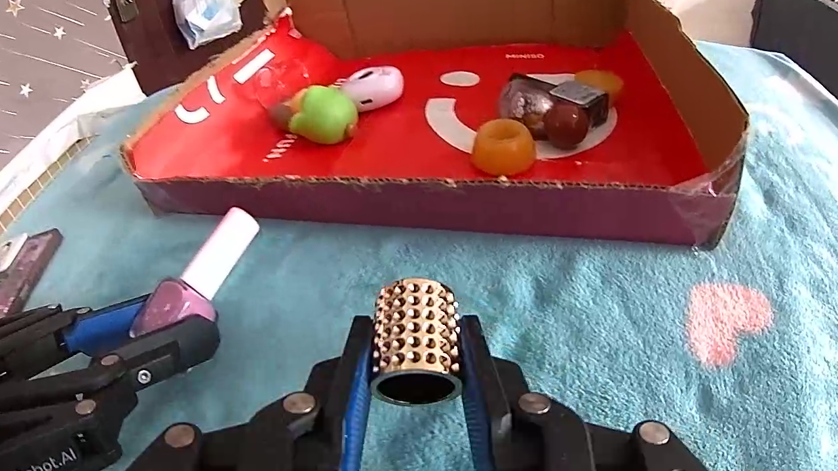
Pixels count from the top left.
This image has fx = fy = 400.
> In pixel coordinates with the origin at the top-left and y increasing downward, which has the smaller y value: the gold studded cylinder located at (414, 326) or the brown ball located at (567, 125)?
The brown ball
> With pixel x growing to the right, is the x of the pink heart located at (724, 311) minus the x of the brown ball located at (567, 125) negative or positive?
Positive
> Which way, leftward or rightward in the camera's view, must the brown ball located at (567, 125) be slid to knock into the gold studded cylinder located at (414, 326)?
Leftward
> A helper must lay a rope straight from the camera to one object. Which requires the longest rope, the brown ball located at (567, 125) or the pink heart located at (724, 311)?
The brown ball
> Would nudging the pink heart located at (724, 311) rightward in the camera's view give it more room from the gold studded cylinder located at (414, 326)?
Yes
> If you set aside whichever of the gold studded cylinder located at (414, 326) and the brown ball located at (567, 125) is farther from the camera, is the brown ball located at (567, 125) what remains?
No
